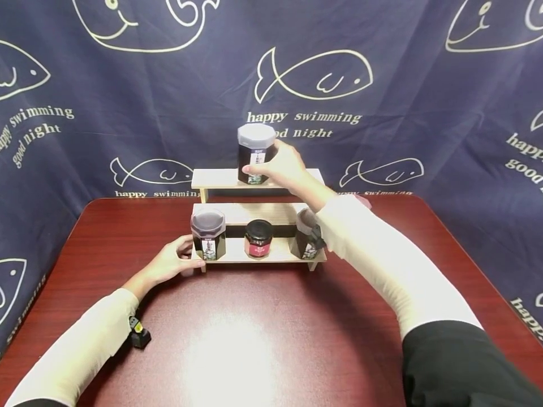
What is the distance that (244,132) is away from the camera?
472mm

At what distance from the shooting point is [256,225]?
0.530 metres

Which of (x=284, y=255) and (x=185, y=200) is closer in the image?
(x=284, y=255)

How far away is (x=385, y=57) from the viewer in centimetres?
52.9

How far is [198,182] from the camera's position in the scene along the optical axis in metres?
0.568

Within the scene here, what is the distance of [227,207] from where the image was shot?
1.987 feet

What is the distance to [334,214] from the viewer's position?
0.403 metres

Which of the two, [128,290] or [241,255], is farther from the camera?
[241,255]

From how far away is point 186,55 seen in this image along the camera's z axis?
0.459 m

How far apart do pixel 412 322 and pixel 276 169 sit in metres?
0.297

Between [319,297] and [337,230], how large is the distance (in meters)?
0.262

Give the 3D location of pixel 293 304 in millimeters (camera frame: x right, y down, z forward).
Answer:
(46, 236, 572)

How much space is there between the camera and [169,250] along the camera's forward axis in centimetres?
53.5

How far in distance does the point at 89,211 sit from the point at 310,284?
624mm

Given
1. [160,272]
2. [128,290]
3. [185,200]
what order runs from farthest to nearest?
[185,200] > [160,272] > [128,290]

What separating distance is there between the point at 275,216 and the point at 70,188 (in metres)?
0.543

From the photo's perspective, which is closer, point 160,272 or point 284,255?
point 160,272

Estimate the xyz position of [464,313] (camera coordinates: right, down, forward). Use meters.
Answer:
(0.212, 0.135, 0.325)

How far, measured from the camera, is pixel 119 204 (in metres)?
0.726

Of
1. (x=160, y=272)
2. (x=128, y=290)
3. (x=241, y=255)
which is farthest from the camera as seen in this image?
(x=241, y=255)

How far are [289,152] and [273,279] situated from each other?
0.317 metres

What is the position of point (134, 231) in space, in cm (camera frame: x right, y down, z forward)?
(-37.0, 8.3, 68.1)

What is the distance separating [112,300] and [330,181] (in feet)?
2.068
